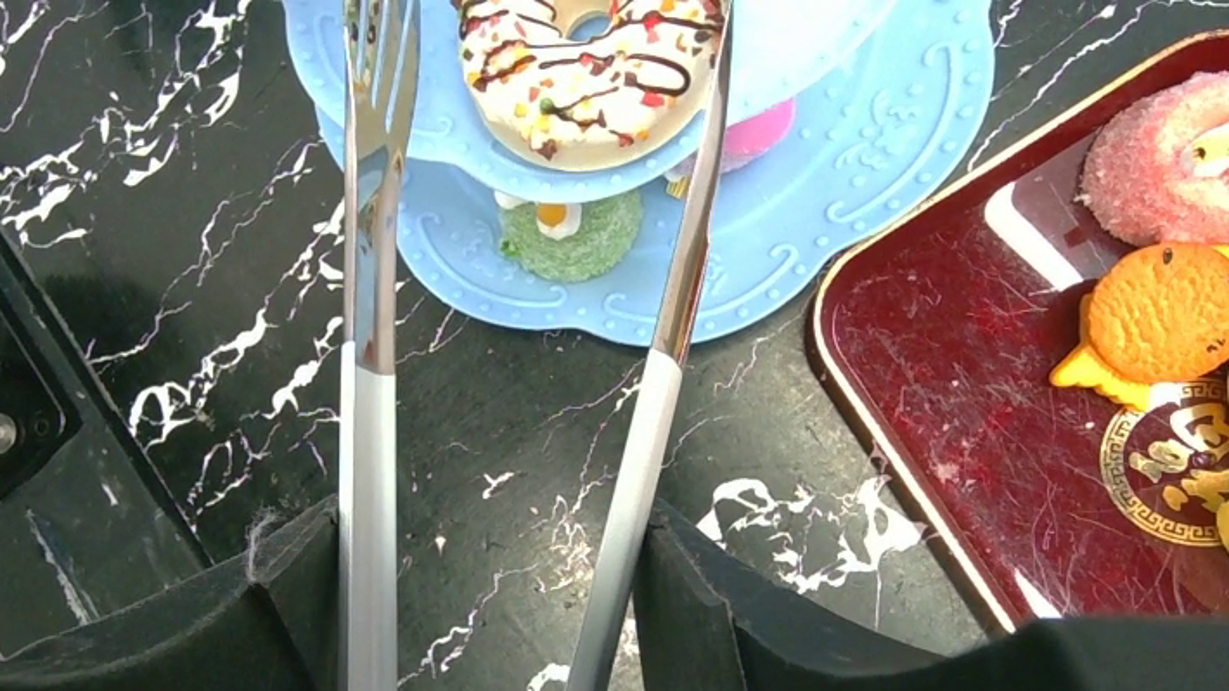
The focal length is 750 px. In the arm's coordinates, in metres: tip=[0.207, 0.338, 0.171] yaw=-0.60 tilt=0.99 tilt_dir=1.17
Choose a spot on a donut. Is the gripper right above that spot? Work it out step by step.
Donut: at (592, 78)
Where the gripper would land: (618, 502)
Error right in the image ≈ 0.017 m, ignoring height (the point only appears left of the landing spot because of the viewpoint)
Error up in the image ≈ 0.101 m
Image right, in the arm's axes = (cos(yaw), sin(yaw)) = (cos(-0.60), sin(-0.60)) = (0.825, -0.565)
Image up, in the arm's axes = (-sin(yaw), cos(yaw)) = (0.565, 0.825)
Move = error right × image right + error up × image up = 0.017 × (0.825, -0.565) + 0.101 × (0.565, 0.825) = (0.071, 0.074) m
Target = tip + move = (0.207, 0.338) + (0.071, 0.074) = (0.278, 0.412) m
Length of the move = √(0.071² + 0.074²) = 0.103 m
Lined up (within 0.02 m)? 0.103 ≥ 0.02, so no
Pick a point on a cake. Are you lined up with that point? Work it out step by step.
Cake: at (1181, 129)
Where the gripper would land: (618, 502)
Error right in the image ≈ 0.180 m
Error up in the image ≈ 0.112 m
Image right, in the arm's axes = (cos(yaw), sin(yaw)) = (cos(-0.60), sin(-0.60)) = (0.825, -0.565)
Image up, in the arm's axes = (-sin(yaw), cos(yaw)) = (0.565, 0.825)
Move = error right × image right + error up × image up = 0.180 × (0.825, -0.565) + 0.112 × (0.565, 0.825) = (0.212, -0.009) m
Target = tip + move = (0.207, 0.338) + (0.212, -0.009) = (0.419, 0.329) m
Length of the move = √(0.212² + (-0.009)²) = 0.212 m
Lined up (within 0.02 m)? 0.212 ≥ 0.02, so no
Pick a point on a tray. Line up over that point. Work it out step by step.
Tray: at (973, 397)
Where the gripper would land: (618, 502)
Error right in the image ≈ 0.128 m
Error up in the image ≈ 0.036 m
Image right, in the arm's axes = (cos(yaw), sin(yaw)) = (cos(-0.60), sin(-0.60)) = (0.825, -0.565)
Image up, in the arm's axes = (-sin(yaw), cos(yaw)) = (0.565, 0.825)
Move = error right × image right + error up × image up = 0.128 × (0.825, -0.565) + 0.036 × (0.565, 0.825) = (0.126, -0.043) m
Target = tip + move = (0.207, 0.338) + (0.126, -0.043) = (0.333, 0.295) m
Length of the move = √(0.126² + (-0.043)²) = 0.133 m
Already lined up (within 0.02 m)? 0.133 ≥ 0.02, so no
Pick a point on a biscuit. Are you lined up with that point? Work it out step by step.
Biscuit: at (1162, 312)
Where the gripper would land: (618, 502)
Error right in the image ≈ 0.175 m
Error up in the image ≈ 0.058 m
Image right, in the arm's axes = (cos(yaw), sin(yaw)) = (cos(-0.60), sin(-0.60)) = (0.825, -0.565)
Image up, in the arm's axes = (-sin(yaw), cos(yaw)) = (0.565, 0.825)
Move = error right × image right + error up × image up = 0.175 × (0.825, -0.565) + 0.058 × (0.565, 0.825) = (0.177, -0.051) m
Target = tip + move = (0.207, 0.338) + (0.177, -0.051) = (0.384, 0.287) m
Length of the move = √(0.177² + (-0.051)²) = 0.184 m
Lined up (within 0.02 m)? 0.184 ≥ 0.02, so no
